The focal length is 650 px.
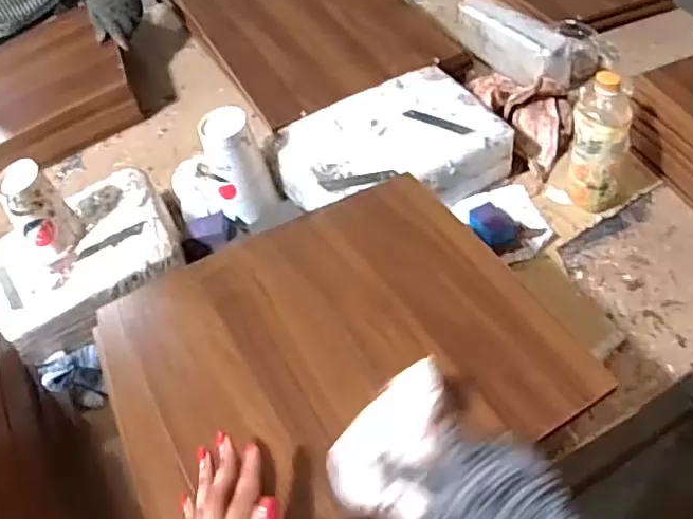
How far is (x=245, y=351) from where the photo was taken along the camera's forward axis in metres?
0.568

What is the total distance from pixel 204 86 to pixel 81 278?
0.492 metres

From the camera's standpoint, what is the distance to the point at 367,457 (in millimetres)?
446

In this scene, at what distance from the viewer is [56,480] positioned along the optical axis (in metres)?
0.596

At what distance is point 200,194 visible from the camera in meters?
0.950

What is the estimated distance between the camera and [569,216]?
0.863 metres

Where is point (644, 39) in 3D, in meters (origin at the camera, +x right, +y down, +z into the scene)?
(0.545, -0.436, 1.089)

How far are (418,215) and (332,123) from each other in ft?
1.076

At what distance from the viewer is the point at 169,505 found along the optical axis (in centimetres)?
48.2

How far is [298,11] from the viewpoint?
1.103m

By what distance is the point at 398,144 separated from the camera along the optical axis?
0.849 m

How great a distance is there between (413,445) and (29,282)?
613mm

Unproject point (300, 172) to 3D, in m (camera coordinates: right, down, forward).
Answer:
(-0.061, -0.116, 0.861)

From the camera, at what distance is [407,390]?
467 millimetres

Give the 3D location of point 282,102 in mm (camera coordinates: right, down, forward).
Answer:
(-98, -243, 975)
